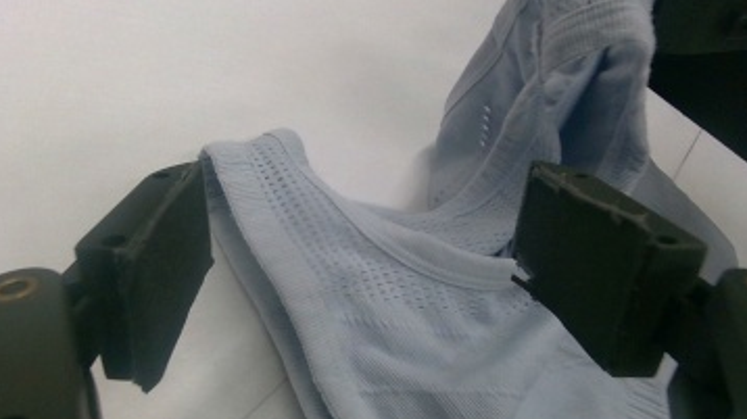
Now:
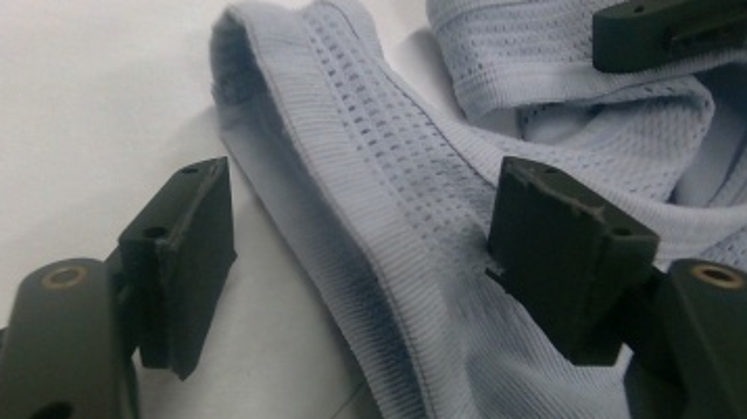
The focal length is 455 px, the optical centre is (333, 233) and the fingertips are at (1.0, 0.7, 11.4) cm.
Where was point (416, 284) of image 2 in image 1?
[307, 300]
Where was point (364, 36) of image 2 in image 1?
[293, 153]
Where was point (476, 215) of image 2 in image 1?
[361, 259]
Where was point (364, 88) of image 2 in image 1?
[286, 185]
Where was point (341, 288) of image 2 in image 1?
[271, 310]
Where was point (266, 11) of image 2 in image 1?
[224, 146]
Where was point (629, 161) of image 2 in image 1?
[478, 223]
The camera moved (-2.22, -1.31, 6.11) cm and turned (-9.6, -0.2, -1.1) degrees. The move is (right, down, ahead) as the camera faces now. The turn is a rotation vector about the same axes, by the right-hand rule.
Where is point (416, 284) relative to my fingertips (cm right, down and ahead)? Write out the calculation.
Same point in image 1: (307, 300)
Lens distortion: small
Corrected for the turn = (307, 300) rotated by (9.6, 0.2, 1.1) degrees = (308, 223)
Disparity in x = 308 − 416 = -108 px
Pixels from centre = 308 − 333 = -25 px
Depth = (focal length × move right − pixels from centre × move ahead) / disparity = (455 × (-2.22) − (-25) × 6.11) / (-108) = (-1010.1 − (-152.75)) / (-108) = -857.35 / (-108) = 7.9 cm
Right of the camera = (x − centre x) × depth / focal length = (416 − 333) × 7.9 / 455 = 1.4 cm
Down from the camera = (y − centre y) × depth / focal length = (284 − 233) × 7.9 / 455 = 0.9 cm
From the fingertips = (right, down, depth) − fingertips = (1.4, 0.9, 7.9) − (1.0, 0.7, 11.4) = (0.4, 0.2, -3.5) cm
Is that point where the fingertips would close? maybe
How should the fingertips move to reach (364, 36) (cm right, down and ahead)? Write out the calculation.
Same point in image 1: (293, 153)
Lens distortion: small
Corrected for the turn = (293, 153) rotated by (9.6, 0.2, 1.1) degrees = (295, 70)
Disparity in x = 295 − 364 = -69 px
Pixels from centre = 295 − 333 = -38 px
Depth = (focal length × move right − pixels from centre × move ahead) / disparity = (455 × (-2.22) − (-38) × 6.11) / (-69) = (-1010.1 − (-232.18)) / (-69) = -777.92 / (-69) = 11.3 cm
Right of the camera = (x − centre x) × depth / focal length = (364 − 333) × 11.3 / 455 = 0.8 cm
Down from the camera = (y − centre y) × depth / focal length = (36 − 233) × 11.3 / 455 = -4.9 cm
From the fingertips = (right, down, depth) − fingertips = (0.8, -4.9, 11.3) − (1.0, 0.7, 11.4) = (-0.2, -5.6, -0.1) cm
Is that point where the fingertips would close? no
